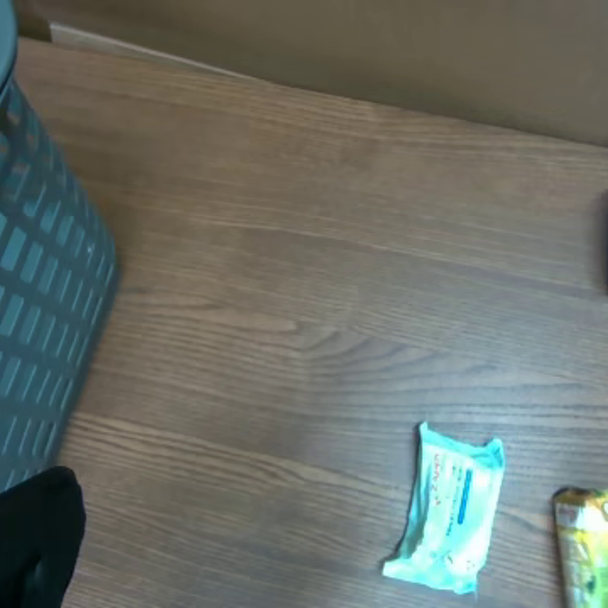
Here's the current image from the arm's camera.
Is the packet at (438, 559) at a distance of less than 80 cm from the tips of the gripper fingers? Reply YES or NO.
YES
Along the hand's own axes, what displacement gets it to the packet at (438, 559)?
right: 6.1 cm, down: 29.6 cm, forward: 22.8 cm
